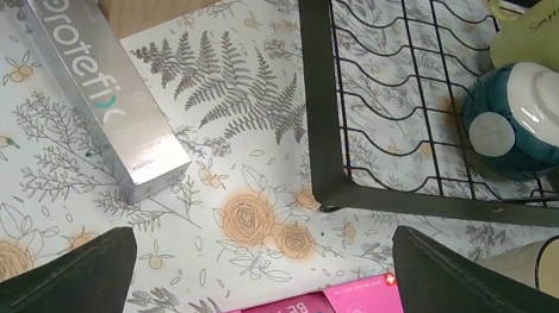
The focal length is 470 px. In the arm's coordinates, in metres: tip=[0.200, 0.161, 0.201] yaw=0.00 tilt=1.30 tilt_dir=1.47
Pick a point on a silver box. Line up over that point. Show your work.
Silver box: pixel (100, 80)
Where the gripper would land: (166, 312)
Gap right in the image ≈ -0.064 m
Gap up in the image ≈ 0.144 m
Image right, in the arm's axes = (cos(yaw), sin(yaw)) = (cos(0.00), sin(0.00)) = (1.000, 0.000)
Image up, in the arm's axes = (-sin(yaw), cos(yaw)) = (0.000, 1.000)
Move = gap right × image right + gap up × image up = -0.064 × (1.000, 0.000) + 0.144 × (0.000, 1.000) = (-0.064, 0.144) m
New position = tip + move = (0.200, 0.161) + (-0.064, 0.144) = (0.136, 0.305) m
Distance to move = √((-0.064)² + 0.144²) = 0.158 m
Lined up before moving (within 0.02 m)? 0.158 ≥ 0.02, so no
